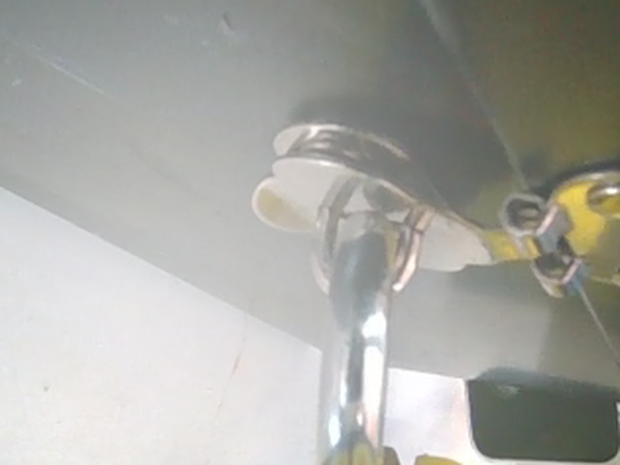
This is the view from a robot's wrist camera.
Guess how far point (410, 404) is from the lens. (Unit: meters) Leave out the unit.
0.258
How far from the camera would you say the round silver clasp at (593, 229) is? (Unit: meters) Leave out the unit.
0.074
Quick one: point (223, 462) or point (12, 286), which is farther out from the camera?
point (223, 462)
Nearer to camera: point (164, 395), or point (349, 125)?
point (349, 125)
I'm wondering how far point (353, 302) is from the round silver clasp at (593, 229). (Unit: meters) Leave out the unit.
0.025
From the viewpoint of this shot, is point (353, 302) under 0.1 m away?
yes
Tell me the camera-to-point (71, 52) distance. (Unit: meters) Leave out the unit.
0.071
